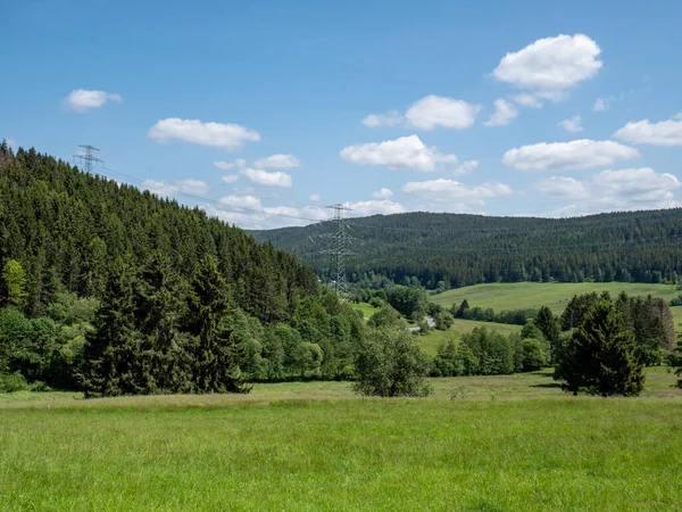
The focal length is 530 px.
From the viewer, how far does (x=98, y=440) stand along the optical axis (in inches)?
758

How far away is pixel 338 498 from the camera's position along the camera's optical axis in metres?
11.5

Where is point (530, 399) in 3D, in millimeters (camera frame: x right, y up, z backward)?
(12053, -9157, -34031)

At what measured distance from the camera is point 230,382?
50250mm

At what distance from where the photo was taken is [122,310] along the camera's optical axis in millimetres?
50375

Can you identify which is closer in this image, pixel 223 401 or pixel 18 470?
pixel 18 470

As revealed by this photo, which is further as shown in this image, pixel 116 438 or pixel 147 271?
pixel 147 271

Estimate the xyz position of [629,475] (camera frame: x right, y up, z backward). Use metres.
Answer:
(7.35, -5.58, -13.62)

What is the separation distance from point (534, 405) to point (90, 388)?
39.5 metres

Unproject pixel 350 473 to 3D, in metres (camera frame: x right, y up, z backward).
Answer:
(0.26, -5.88, -14.43)

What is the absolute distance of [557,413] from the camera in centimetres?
2666

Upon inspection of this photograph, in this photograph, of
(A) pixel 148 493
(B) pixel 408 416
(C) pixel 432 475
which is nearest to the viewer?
(A) pixel 148 493

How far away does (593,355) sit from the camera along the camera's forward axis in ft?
184

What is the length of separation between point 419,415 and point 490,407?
19.4 ft

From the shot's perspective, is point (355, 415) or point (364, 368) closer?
point (355, 415)

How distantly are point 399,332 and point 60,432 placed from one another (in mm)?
33498

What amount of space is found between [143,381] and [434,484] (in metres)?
43.6

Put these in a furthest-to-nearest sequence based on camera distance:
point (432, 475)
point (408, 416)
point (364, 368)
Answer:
point (364, 368) > point (408, 416) > point (432, 475)

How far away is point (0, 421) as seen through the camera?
87.8 feet

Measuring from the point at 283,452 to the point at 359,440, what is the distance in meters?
3.41

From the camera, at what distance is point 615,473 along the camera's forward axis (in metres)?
13.8

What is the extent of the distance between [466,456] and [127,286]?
138ft

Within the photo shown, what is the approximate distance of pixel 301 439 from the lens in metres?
19.8
